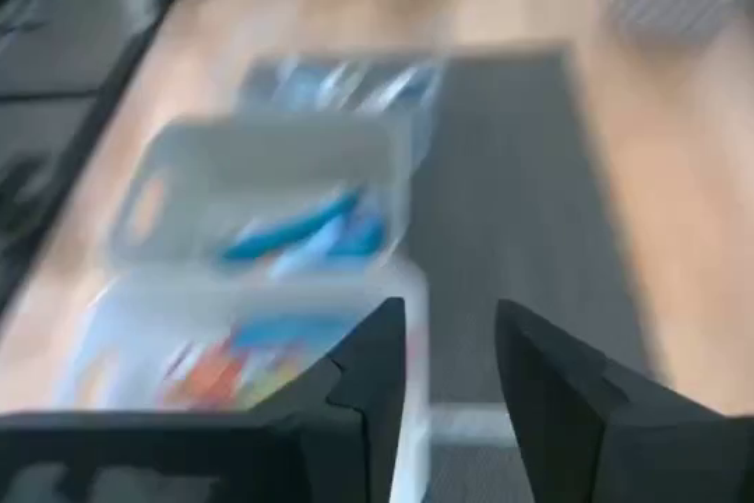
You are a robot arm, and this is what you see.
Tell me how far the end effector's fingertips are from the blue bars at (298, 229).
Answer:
Around 248 millimeters, I'd say.
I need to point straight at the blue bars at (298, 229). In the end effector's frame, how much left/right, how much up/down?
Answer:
It's 94 millimeters to the left and 49 millimeters down.
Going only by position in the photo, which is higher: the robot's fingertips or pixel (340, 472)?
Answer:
The robot's fingertips are higher in the photo.
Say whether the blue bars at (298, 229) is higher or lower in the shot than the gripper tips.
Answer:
The blue bars at (298, 229) is higher in the shot.
